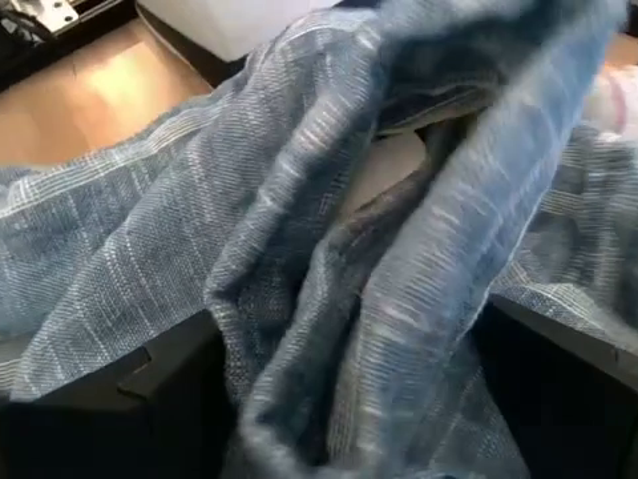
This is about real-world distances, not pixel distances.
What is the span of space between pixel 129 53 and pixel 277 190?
0.425m

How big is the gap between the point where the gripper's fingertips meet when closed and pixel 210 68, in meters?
0.204

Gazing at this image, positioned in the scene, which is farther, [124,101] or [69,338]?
[124,101]

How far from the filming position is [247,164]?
100mm

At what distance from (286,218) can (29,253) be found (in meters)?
0.071

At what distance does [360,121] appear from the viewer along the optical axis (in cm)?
8.9

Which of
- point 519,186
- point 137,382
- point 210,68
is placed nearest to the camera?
point 137,382

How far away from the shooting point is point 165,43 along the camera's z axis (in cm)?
39.5

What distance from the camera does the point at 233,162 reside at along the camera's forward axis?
3.92 inches

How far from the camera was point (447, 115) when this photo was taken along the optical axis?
0.330 ft

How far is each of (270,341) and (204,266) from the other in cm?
2.4

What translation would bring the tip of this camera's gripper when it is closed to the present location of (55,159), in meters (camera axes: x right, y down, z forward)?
(-0.228, -0.084, 0.246)

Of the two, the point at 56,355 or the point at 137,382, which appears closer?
the point at 137,382

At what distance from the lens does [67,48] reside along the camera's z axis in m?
0.465

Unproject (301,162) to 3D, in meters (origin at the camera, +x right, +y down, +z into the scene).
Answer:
(-0.004, -0.015, 0.087)

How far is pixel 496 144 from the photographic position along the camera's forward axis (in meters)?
0.085

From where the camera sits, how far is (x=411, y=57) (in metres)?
0.092

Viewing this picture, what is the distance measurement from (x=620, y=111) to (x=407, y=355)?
169 millimetres

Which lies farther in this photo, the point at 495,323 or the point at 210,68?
the point at 210,68

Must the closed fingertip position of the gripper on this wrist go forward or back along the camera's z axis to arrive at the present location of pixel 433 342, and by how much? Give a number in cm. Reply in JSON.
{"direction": "back", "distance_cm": 3.1}

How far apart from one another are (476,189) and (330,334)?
1.59 inches

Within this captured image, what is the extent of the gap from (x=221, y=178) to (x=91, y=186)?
39 millimetres

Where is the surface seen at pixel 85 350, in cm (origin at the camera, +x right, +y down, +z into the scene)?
(-5.3, 2.5, 9.8)

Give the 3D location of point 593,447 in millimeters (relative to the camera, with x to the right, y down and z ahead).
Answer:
(43, 33, 67)

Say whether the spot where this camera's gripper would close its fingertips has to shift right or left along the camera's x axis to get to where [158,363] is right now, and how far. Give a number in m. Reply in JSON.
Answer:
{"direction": "left", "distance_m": 0.038}

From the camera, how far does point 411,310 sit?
0.257 ft

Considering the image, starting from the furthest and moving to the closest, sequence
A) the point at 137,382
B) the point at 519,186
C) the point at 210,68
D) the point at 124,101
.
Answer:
the point at 124,101, the point at 210,68, the point at 519,186, the point at 137,382
